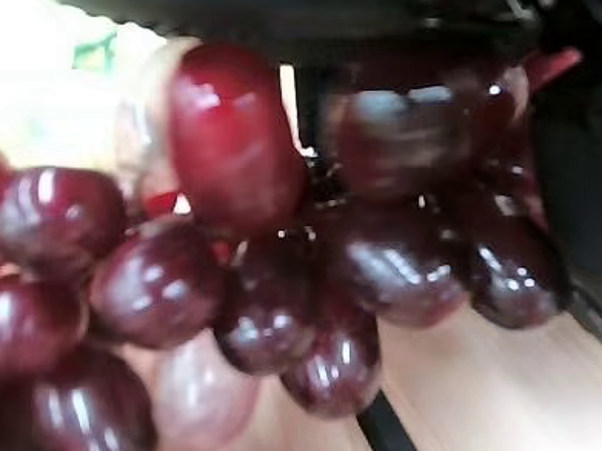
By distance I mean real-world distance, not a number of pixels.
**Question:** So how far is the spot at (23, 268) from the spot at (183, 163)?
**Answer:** Around 3.5 cm.

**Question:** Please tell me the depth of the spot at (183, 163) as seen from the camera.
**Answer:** Looks like 7.6 cm.

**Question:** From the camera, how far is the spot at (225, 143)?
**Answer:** The spot at (225, 143) sits about 7.3 cm away.

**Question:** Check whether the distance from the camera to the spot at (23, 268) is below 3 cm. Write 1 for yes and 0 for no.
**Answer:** 0

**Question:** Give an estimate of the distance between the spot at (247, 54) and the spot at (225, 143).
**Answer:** That's roughly 1.4 cm.

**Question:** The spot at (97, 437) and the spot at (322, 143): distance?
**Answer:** 6.3 cm or so.

